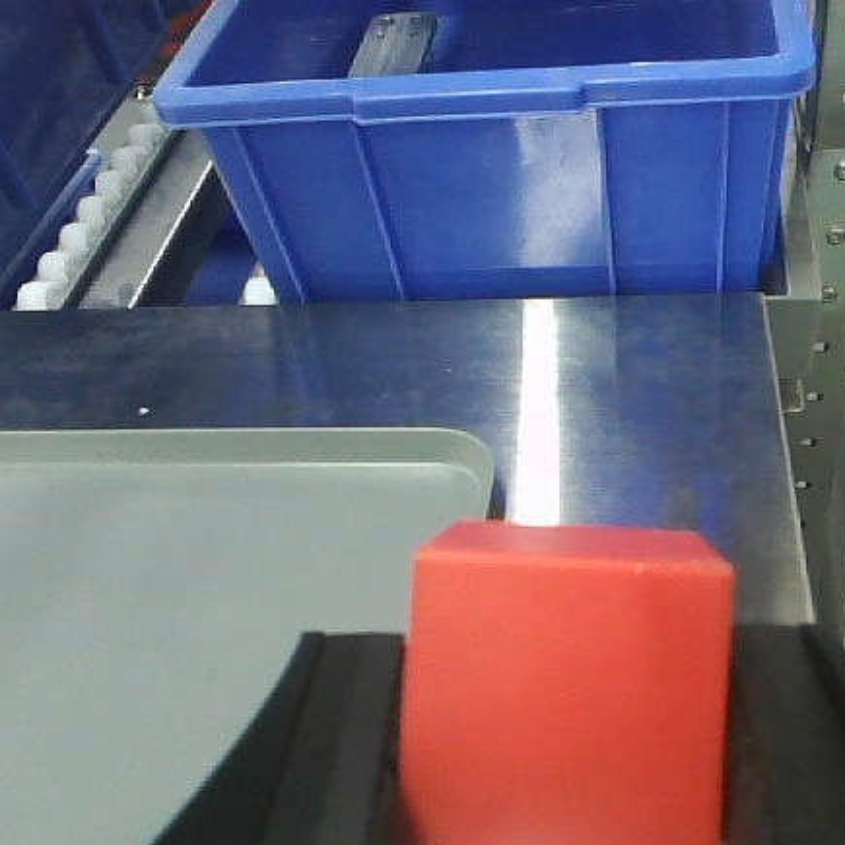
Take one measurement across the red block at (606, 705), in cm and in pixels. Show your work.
True size ~ 3.4 cm
Endpoints: (402, 695), (726, 712)
Apparent size = sqrt((726 - 402)**2 + (712 - 695)**2) = 324 px
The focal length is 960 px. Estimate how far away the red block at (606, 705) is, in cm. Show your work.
Depth = focal length * true size / apparent size = 960 * 3.4 / 324 = 10.1 cm
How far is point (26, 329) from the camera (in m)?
0.61
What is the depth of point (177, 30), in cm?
95.1
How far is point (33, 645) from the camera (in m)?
0.40
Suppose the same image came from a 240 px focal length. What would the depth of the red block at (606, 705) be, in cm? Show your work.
Depth = focal length * true size / apparent size = 240 * 3.4 / 324 = 2.5 cm
